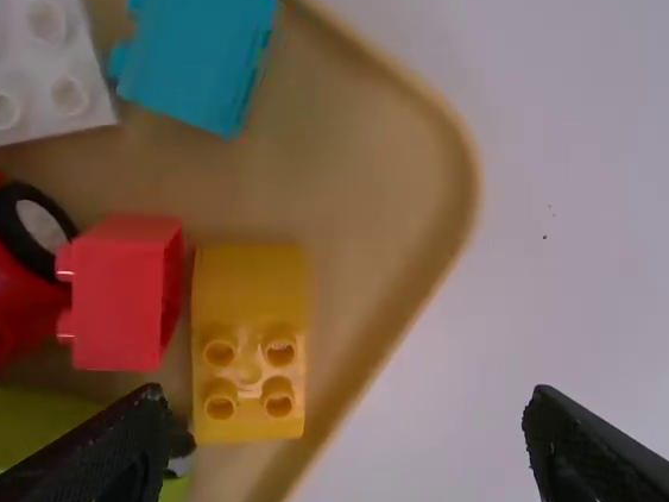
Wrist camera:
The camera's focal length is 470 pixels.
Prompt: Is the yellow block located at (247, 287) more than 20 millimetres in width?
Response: yes

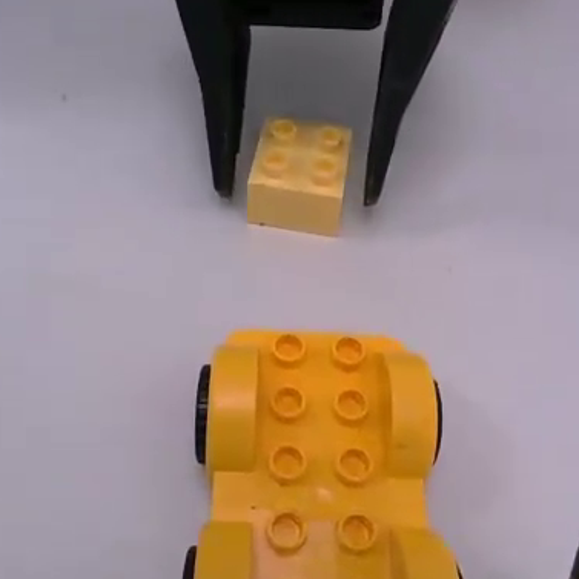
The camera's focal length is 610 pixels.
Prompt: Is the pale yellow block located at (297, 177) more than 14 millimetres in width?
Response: yes

